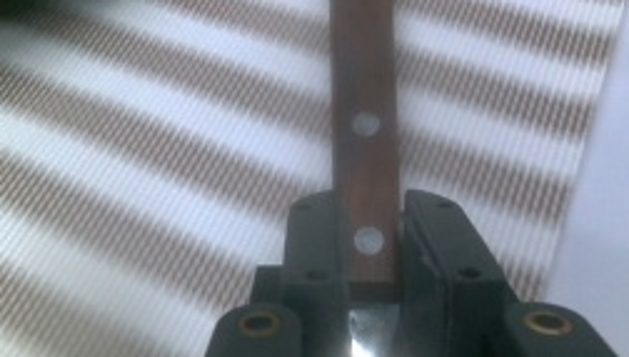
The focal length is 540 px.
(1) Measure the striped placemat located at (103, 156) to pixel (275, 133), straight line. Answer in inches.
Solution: About 1.6 inches
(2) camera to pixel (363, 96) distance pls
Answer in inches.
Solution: About 4.2 inches
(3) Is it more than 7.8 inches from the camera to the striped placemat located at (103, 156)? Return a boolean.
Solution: False
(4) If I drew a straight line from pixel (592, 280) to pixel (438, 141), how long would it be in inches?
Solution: About 1.7 inches
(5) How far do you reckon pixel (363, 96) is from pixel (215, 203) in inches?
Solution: About 1.6 inches
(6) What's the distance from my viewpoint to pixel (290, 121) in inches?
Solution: About 5.1 inches
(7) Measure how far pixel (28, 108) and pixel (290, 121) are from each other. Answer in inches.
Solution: About 2.6 inches
